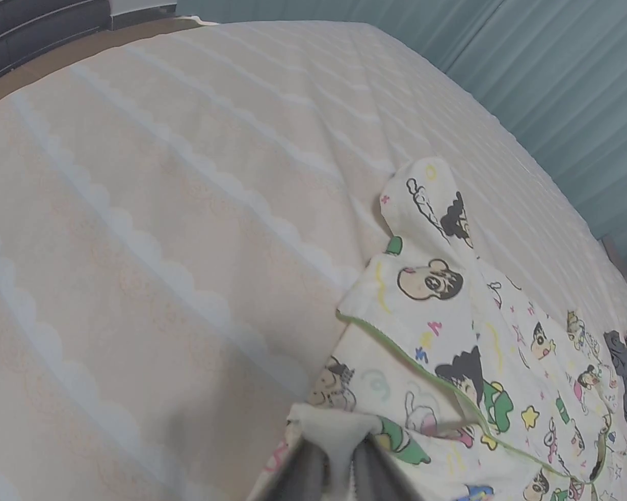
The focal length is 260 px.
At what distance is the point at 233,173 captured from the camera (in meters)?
0.21

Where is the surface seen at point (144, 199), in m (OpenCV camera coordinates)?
(-0.116, -0.038, 0.168)

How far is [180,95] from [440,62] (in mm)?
1289

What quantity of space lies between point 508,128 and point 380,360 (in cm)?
144.0

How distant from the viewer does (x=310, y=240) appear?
7.67 inches

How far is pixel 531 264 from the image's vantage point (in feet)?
1.09

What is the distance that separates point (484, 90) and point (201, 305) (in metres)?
1.45

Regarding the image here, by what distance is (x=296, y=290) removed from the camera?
0.17 meters

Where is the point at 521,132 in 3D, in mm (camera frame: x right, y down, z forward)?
(981, -617, 1018)

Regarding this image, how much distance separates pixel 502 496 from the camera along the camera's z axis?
114 mm

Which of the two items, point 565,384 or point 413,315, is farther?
point 565,384

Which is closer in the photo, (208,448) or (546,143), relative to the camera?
(208,448)

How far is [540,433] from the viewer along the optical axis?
0.501 ft

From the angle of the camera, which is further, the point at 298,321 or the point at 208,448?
the point at 298,321

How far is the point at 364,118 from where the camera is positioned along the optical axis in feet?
1.09

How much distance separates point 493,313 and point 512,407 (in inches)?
3.34

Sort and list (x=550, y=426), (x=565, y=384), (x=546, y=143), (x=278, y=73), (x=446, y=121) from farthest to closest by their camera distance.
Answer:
(x=546, y=143), (x=446, y=121), (x=278, y=73), (x=565, y=384), (x=550, y=426)

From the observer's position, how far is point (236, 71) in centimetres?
30.1

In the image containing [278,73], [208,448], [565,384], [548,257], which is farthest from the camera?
[548,257]

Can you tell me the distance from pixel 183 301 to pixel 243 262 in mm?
44

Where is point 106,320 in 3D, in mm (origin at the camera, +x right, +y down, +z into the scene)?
(-113, 33, 120)

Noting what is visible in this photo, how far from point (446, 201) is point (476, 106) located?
0.84 metres

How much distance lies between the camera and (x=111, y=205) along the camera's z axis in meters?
0.16
